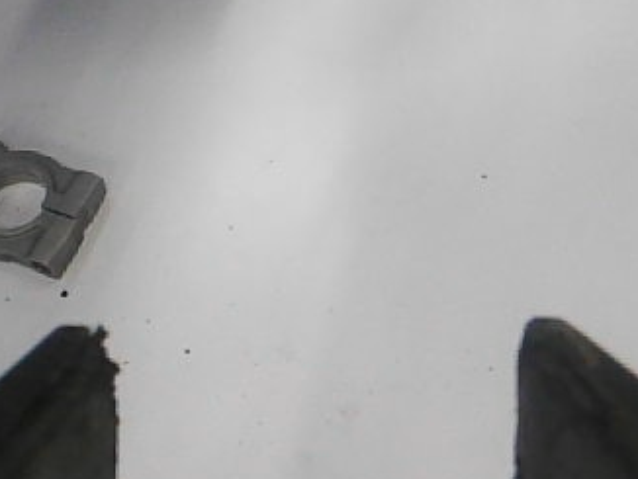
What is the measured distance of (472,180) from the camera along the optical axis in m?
0.348

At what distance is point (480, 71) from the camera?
1.221 feet

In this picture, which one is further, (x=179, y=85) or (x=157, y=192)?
(x=179, y=85)

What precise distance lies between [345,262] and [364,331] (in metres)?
0.026

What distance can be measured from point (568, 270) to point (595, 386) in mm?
234

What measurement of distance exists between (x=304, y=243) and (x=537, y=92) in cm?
11.0

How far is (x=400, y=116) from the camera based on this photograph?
1.190ft

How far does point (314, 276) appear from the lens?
330 millimetres

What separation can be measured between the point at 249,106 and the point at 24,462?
0.285m

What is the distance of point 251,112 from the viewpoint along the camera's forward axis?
0.365 metres

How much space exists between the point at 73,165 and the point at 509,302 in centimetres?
16.5

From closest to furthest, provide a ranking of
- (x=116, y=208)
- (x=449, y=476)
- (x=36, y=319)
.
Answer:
(x=449, y=476)
(x=36, y=319)
(x=116, y=208)

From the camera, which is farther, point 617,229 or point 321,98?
point 321,98

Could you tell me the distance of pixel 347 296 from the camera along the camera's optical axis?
32.7cm

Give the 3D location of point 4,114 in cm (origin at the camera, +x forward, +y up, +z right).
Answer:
(36.6, 4.8, -12.1)

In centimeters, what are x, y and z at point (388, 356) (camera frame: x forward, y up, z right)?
(31.6, -3.8, 2.2)

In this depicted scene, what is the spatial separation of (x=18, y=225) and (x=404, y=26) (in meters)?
0.169

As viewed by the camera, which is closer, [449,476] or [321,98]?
[449,476]

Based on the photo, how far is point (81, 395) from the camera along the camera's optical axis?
0.106 meters

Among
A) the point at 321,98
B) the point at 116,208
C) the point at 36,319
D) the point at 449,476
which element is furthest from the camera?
the point at 321,98

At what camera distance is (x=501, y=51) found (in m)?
0.377

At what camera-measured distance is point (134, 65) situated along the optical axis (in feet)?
1.238

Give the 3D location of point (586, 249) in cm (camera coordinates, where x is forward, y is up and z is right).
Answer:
(33.3, -0.3, 9.2)
